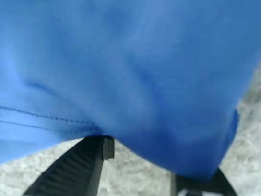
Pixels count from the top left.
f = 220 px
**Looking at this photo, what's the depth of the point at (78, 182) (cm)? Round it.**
9

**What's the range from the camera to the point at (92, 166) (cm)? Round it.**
10

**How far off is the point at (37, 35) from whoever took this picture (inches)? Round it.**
4

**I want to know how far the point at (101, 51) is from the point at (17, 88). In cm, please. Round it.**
5

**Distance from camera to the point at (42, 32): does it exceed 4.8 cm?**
Yes.

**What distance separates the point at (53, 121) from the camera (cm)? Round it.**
13

